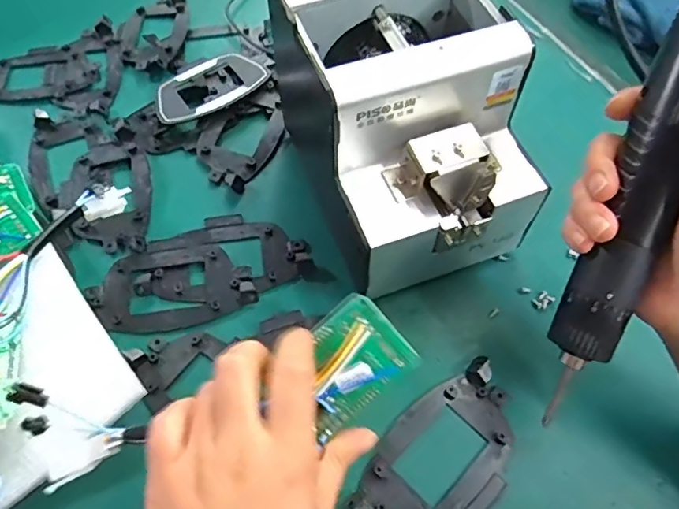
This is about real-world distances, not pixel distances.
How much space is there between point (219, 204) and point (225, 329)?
10.9 centimetres

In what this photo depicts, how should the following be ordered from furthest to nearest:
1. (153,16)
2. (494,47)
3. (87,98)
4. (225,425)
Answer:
1. (153,16)
2. (87,98)
3. (494,47)
4. (225,425)

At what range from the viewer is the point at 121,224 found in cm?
41.0

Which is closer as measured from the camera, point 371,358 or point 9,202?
point 371,358

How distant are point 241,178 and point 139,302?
126 mm

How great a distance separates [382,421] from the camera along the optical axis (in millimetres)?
338

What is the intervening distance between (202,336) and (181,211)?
0.355ft

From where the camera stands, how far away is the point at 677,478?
0.324 m

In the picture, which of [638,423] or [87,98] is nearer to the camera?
[638,423]

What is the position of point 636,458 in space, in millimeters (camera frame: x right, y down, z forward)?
(184, 126, 330)

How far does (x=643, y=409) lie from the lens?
34.3 centimetres

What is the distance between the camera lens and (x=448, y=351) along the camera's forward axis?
366mm

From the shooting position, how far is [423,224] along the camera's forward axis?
32.3 centimetres

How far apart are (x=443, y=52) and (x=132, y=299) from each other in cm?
26.6

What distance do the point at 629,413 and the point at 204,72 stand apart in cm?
43.4

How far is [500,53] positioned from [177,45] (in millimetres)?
334

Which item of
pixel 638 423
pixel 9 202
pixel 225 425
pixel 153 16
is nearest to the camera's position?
pixel 225 425

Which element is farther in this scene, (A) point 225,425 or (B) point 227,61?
(B) point 227,61

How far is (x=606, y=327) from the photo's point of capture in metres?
0.270

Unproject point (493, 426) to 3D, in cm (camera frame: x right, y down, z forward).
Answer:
(9.7, 10.9, 33.7)

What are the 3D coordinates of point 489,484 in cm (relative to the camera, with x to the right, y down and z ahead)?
(9.0, 13.9, 32.2)

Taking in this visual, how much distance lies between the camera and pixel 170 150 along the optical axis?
1.482ft

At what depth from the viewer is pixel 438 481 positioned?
0.322m
